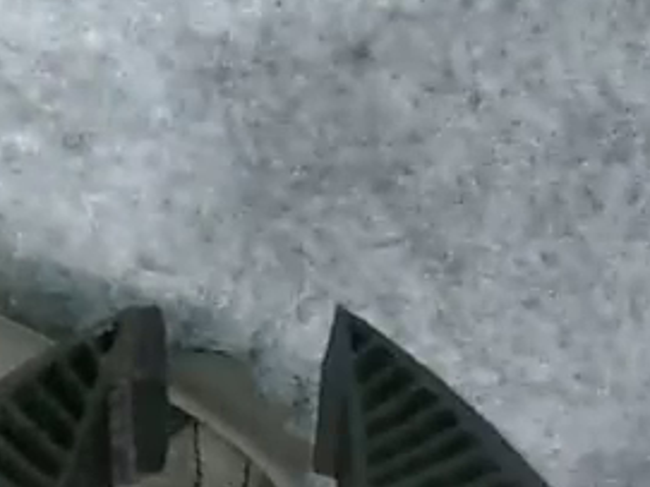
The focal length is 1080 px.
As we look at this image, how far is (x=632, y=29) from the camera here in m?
0.149

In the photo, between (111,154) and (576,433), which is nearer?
(111,154)

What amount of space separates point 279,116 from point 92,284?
3.5cm

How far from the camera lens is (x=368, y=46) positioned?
0.144 meters

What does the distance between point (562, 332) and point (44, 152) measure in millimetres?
78

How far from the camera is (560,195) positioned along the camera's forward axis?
15.5 centimetres

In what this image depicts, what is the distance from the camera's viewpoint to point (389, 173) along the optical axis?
150 millimetres

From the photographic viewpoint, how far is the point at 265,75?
0.143 metres

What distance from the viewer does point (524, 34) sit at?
0.147 meters

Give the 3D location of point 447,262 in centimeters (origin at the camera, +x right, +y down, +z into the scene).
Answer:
(1.7, 0.3, 15.5)

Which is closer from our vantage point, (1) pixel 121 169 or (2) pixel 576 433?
(1) pixel 121 169

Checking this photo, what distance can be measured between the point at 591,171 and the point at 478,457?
0.203 ft

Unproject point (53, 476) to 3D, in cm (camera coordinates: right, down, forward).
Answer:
(-2.6, 2.2, 10.4)

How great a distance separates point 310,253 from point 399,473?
0.053 meters

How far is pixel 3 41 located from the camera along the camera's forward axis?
0.138m

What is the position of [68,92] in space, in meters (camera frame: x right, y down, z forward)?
(-0.034, -0.020, 0.141)

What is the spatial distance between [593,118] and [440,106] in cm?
2.2

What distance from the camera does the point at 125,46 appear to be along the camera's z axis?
0.459 ft

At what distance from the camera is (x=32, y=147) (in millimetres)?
142

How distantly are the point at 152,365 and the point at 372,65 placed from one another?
0.166 feet
